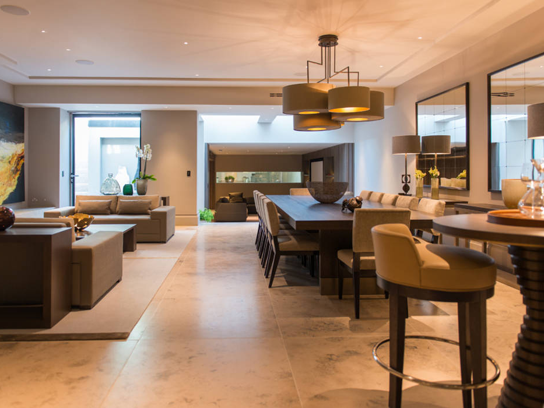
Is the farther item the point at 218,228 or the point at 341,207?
the point at 218,228

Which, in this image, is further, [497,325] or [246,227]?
[246,227]

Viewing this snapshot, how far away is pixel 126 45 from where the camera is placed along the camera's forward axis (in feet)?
18.7

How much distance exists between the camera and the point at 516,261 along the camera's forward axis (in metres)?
1.72

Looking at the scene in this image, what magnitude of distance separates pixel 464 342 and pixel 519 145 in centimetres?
358

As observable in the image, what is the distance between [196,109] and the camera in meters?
8.92

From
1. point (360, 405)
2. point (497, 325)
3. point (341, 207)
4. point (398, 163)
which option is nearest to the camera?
point (360, 405)

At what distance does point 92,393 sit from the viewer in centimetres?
199

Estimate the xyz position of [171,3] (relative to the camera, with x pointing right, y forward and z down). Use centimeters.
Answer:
(-106, 431, -212)

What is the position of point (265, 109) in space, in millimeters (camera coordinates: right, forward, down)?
(-153, 8874, -2052)

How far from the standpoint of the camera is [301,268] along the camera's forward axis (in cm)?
497

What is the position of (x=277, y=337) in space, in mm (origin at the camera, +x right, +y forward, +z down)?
(39, 2733, 888)

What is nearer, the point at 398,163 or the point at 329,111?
the point at 329,111

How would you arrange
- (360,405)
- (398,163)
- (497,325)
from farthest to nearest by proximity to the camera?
1. (398,163)
2. (497,325)
3. (360,405)

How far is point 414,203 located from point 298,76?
3921mm

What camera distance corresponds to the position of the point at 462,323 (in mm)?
1757

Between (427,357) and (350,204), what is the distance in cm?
173

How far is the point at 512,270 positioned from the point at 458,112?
2.49m

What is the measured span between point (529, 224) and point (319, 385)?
1.23 m

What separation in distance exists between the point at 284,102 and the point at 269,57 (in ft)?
7.14

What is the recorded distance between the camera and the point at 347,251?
3460 mm

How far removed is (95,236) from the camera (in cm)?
372

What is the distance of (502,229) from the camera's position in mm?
1518
